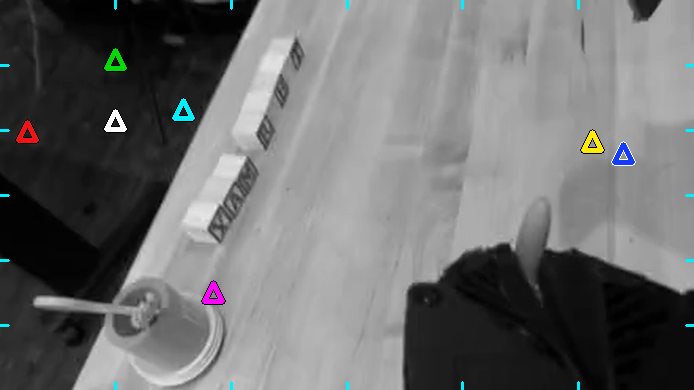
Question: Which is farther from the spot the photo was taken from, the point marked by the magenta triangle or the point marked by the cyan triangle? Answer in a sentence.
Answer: The farther one is the point marked by the cyan triangle.

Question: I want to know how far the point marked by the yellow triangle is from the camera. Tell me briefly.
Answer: About 1.7 feet from the camera.

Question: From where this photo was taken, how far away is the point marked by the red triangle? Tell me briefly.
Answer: Roughly 7.3 feet.

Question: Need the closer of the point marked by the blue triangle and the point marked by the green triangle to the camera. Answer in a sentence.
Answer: The point marked by the blue triangle sits closer.

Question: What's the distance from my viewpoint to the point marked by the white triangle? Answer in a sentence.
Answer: That's 7.0 feet.

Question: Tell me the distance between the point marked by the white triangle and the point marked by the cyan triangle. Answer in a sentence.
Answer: They're about 0.9 feet apart.

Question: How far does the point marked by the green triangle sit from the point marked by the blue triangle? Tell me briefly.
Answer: Somewhere around 7.4 feet.

